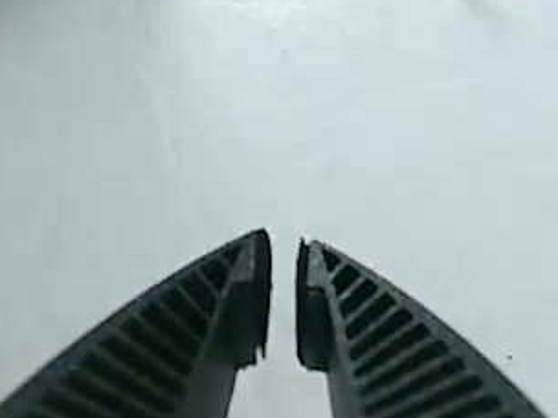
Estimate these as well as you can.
> Give me the range from the camera to the surface at column 212, row 341.
Somewhere near 11.4 cm.
> Give me the range from the camera to the surface at column 355, row 116.
Somewhere near 35.6 cm.
> Give me the range from the camera to the surface at column 450, row 15.
Somewhere near 42.4 cm.
> Give me the range from the camera to the surface at column 186, row 22.
Somewhere near 40.9 cm.
> Give me the range from the camera to the surface at column 287, row 140.
Somewhere near 34.1 cm.
